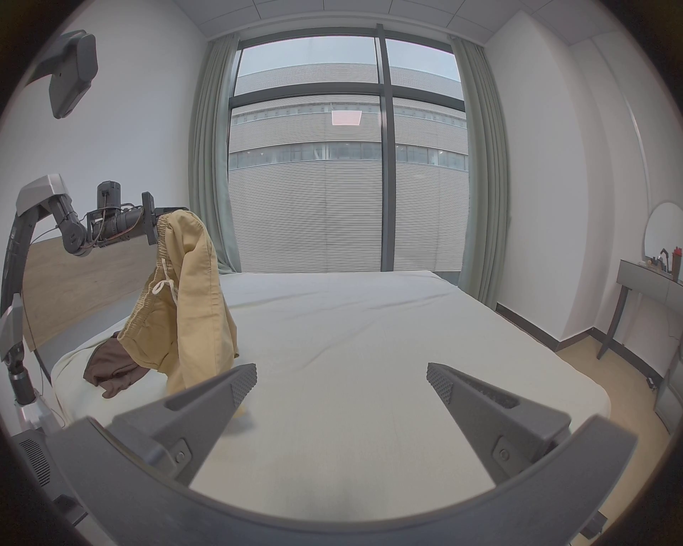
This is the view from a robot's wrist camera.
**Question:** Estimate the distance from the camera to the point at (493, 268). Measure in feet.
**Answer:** 4.5

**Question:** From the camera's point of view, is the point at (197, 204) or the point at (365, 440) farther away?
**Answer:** point at (197, 204)

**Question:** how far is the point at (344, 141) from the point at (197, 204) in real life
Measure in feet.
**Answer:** 4.4

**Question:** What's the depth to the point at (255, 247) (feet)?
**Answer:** 5.0

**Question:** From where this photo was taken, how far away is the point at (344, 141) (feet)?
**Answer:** 4.5

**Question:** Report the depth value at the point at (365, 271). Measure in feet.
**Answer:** 4.9

